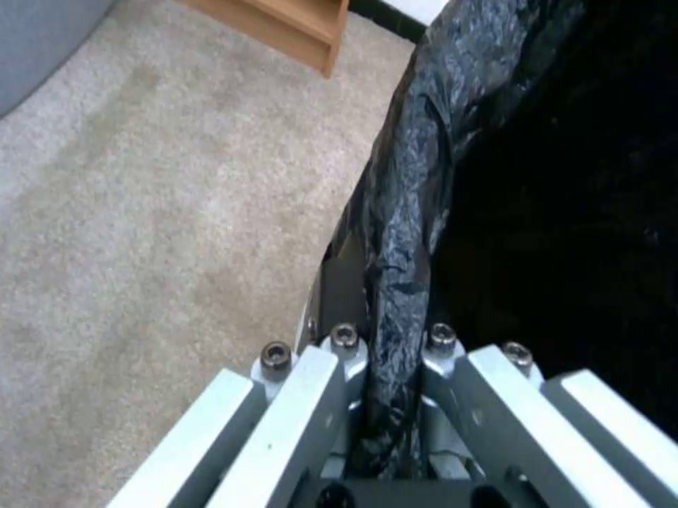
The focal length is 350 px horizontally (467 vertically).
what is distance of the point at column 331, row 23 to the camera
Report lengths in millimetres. 733
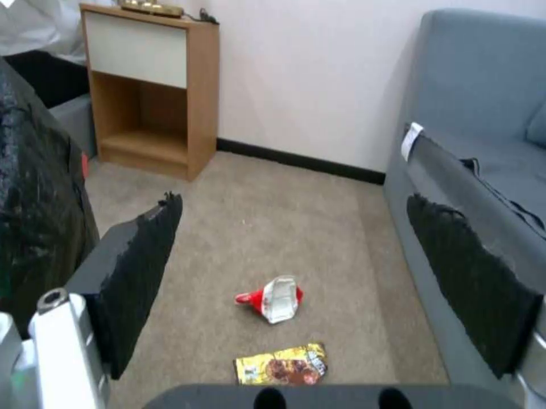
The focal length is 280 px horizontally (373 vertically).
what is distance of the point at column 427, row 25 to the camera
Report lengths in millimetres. 1022
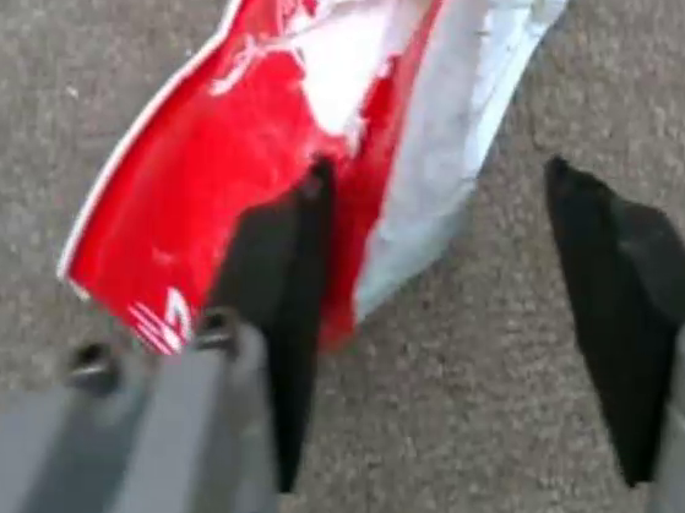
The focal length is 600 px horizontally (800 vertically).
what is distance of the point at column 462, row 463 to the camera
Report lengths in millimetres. 154
